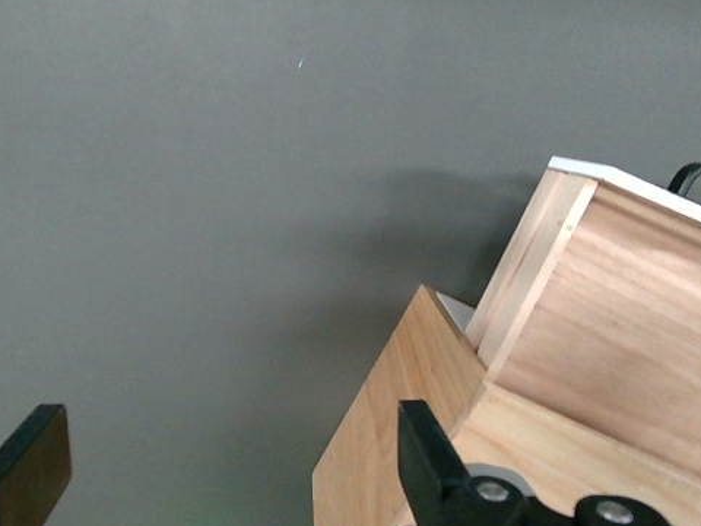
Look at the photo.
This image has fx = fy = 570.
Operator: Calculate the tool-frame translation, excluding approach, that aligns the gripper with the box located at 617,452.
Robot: Right 24.7 centimetres; down 11.2 centimetres
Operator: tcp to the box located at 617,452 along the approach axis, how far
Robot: 21.2 centimetres
